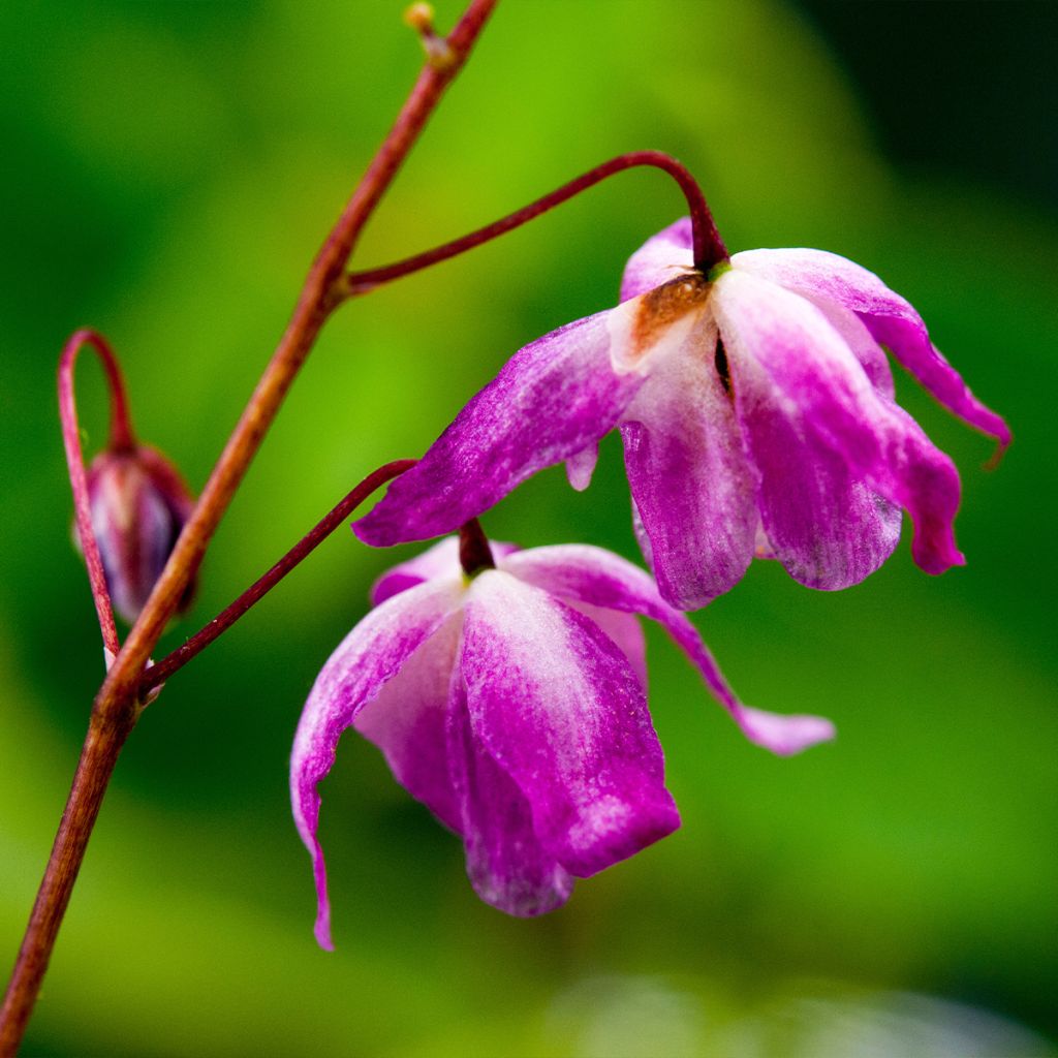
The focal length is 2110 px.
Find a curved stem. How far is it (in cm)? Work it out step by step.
Pixel: (561, 194)
Endpoints: (345, 277), (701, 194)
Apparent size = √((701 − 345)² + (277 − 194)²) = 366 px
Actual size ≈ 1.3 cm
Depth = focal length × actual size ÷ apparent size = 2110 × 1.3 ÷ 366 = 7.5 cm
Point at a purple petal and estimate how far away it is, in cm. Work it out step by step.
Pixel: (350, 697)
Endpoints: (318, 941), (410, 589)
Apparent size = √((410 − 318)² + (941 − 589)²) = 364 px
Actual size ≈ 1.4 cm
Depth = focal length × actual size ÷ apparent size = 2110 × 1.4 ÷ 364 = 8.1 cm
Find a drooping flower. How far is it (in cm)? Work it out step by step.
Pixel: (720, 422)
Endpoints: (393, 485), (990, 410)
Apparent size = √((990 − 393)² + (485 − 410)²) = 602 px
Actual size ≈ 2.2 cm
Depth = focal length × actual size ÷ apparent size = 2110 × 2.2 ÷ 602 = 7.7 cm
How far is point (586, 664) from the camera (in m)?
0.078
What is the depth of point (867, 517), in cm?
7.6
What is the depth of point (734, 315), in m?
0.075
